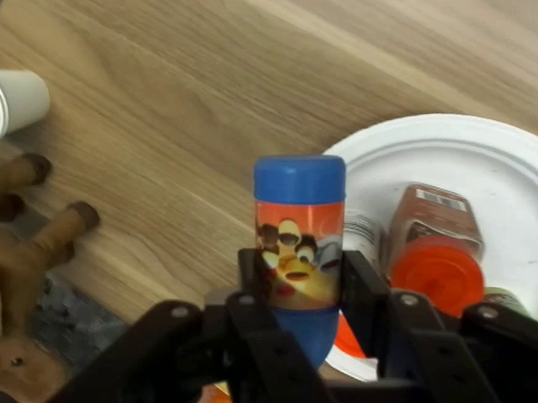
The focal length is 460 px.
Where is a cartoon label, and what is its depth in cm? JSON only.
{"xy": [298, 229], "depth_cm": 15.9}
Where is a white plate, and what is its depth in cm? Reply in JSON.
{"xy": [473, 156], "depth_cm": 29.6}
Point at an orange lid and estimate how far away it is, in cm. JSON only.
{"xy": [436, 271], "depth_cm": 23.0}
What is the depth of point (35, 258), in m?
0.365
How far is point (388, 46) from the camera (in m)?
0.298
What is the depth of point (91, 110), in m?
0.396
